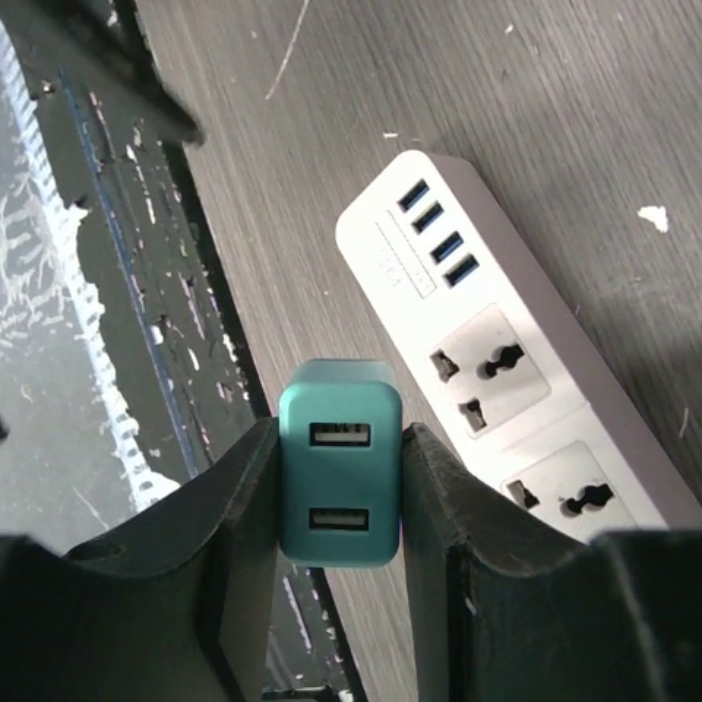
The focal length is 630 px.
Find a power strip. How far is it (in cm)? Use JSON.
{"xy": [552, 438], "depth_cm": 19.3}
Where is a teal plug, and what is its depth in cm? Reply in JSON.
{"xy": [340, 402], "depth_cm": 12.9}
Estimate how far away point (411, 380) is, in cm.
25.8
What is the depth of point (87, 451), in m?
0.419
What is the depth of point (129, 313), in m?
0.370
